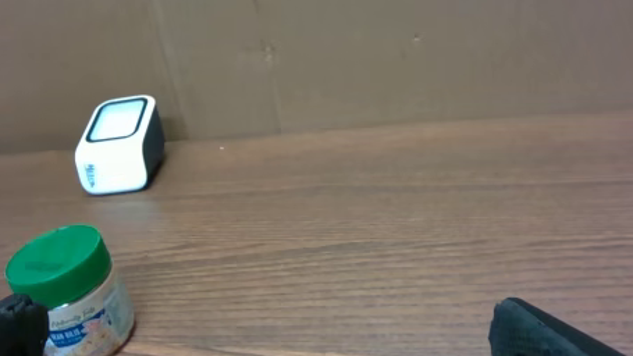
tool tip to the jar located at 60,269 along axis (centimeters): 16.7
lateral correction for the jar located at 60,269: left
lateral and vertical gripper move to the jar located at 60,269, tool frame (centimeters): left by 14.5, down by 12.3
